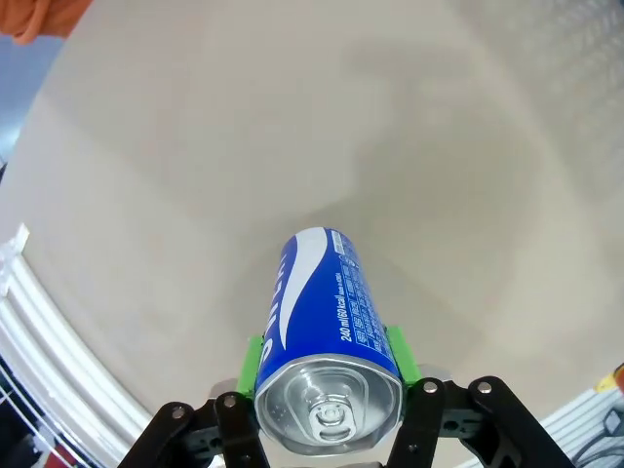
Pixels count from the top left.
The z-distance from the camera to the surface at (x=92, y=261) is 302 mm.
Checking the surface at (x=130, y=30) against the surface at (x=43, y=235), the farther from the camera turns out to be the surface at (x=43, y=235).
Measured from the camera, the farther of the surface at (x=431, y=97) and the surface at (x=535, y=353) is the surface at (x=535, y=353).
The distance from the camera to the surface at (x=370, y=31) is 202 mm.
The distance between the camera and the surface at (x=275, y=430) comes out to 108 mm.
